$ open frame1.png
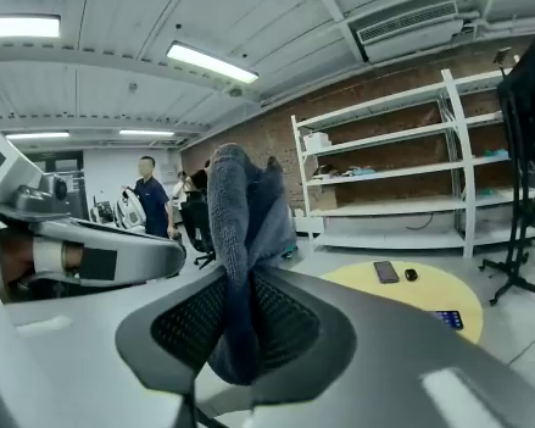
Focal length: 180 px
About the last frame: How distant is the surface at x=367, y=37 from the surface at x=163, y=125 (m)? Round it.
4.1 m

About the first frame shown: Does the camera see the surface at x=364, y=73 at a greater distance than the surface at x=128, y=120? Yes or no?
no

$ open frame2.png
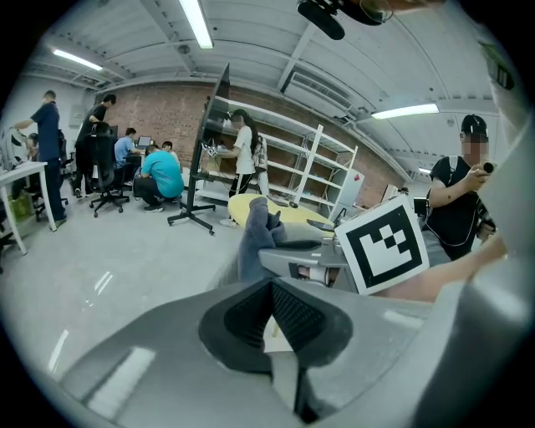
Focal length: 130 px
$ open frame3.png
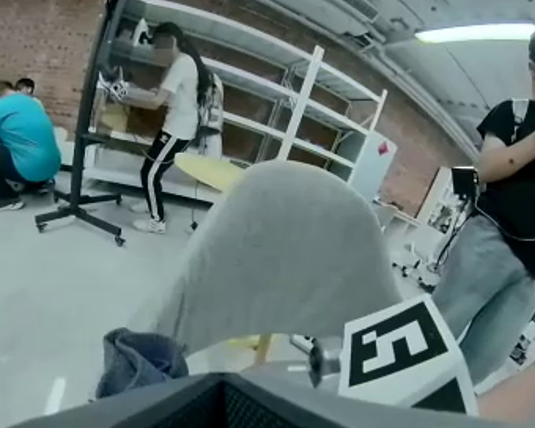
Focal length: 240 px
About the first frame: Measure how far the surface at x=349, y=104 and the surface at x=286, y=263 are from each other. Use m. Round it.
2.4 m

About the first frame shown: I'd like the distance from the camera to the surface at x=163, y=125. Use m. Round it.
3.4 m

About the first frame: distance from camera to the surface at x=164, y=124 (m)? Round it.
3.4 m

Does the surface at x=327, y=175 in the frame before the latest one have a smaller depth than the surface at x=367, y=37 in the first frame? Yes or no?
no

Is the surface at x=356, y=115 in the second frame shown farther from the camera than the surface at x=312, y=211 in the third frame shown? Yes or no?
yes

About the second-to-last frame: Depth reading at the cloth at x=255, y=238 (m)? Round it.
0.2 m

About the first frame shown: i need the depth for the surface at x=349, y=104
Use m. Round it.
2.3 m

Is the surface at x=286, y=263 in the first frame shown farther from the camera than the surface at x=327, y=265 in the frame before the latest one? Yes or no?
yes

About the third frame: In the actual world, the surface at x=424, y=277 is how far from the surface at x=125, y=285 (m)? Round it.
3.5 m

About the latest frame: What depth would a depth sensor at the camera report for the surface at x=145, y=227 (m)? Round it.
1.6 m

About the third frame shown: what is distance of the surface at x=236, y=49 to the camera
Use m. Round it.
2.4 m

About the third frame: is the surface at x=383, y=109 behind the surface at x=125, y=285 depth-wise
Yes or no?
yes

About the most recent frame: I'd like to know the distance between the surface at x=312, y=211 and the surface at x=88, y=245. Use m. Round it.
1.4 m

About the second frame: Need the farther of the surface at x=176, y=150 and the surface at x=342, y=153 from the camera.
the surface at x=342, y=153

